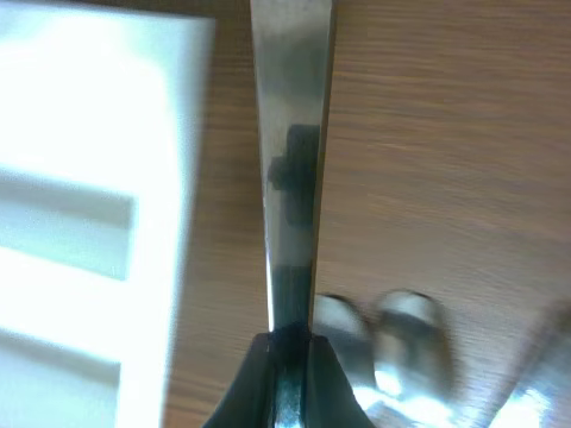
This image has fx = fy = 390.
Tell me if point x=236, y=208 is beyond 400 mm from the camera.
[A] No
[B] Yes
[A]
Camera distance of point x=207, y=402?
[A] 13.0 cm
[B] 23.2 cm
[B]
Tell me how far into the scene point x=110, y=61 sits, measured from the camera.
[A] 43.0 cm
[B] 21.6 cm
[B]
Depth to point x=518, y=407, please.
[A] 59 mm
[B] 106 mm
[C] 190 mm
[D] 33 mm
[C]
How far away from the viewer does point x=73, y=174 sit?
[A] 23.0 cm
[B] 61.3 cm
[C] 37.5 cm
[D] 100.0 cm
[A]
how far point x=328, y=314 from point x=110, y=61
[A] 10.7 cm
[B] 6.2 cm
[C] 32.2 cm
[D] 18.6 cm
[D]
